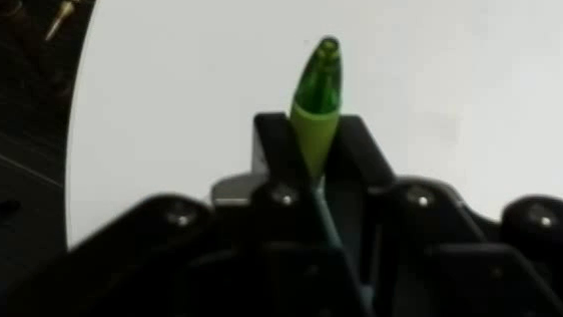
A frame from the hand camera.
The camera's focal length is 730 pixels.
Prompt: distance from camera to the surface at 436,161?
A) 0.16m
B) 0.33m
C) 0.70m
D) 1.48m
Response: B)

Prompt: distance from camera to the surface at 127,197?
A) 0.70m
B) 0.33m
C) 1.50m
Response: B)

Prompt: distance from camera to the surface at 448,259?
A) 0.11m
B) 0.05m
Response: A)

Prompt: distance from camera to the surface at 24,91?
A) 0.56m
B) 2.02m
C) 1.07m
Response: C)

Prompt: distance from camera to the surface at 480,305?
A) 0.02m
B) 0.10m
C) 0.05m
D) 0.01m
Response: B)

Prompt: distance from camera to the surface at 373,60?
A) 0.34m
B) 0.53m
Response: A)

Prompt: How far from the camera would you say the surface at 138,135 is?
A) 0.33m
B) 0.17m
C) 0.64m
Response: A)

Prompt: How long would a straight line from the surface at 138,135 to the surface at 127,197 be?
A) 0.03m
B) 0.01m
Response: A)

